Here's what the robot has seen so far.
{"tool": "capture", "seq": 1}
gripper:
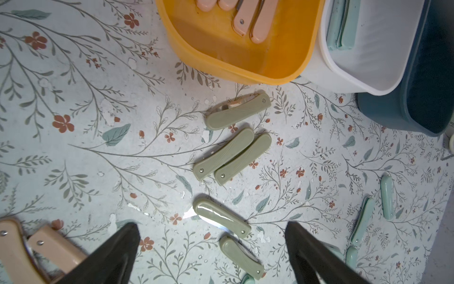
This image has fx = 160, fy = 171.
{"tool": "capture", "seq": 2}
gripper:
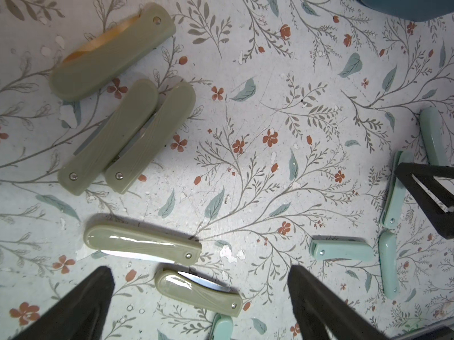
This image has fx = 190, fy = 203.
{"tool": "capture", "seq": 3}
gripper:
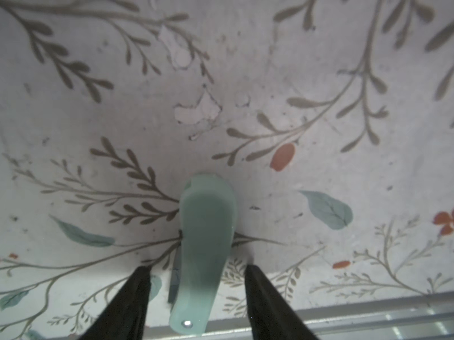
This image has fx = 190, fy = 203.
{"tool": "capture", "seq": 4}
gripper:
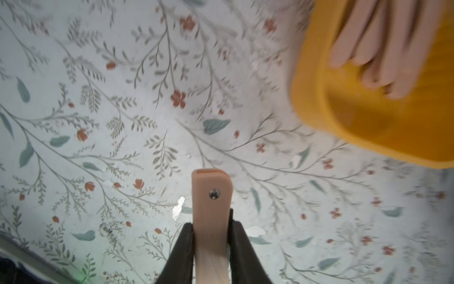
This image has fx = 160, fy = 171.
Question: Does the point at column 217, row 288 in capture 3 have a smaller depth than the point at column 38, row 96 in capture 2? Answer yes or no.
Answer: Yes

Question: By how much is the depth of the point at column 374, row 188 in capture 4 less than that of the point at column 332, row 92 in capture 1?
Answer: 6.3 centimetres

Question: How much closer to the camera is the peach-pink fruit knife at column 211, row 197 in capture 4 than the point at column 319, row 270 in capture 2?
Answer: 16.6 centimetres

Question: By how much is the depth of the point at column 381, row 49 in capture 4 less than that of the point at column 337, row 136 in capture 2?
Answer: 6.1 centimetres

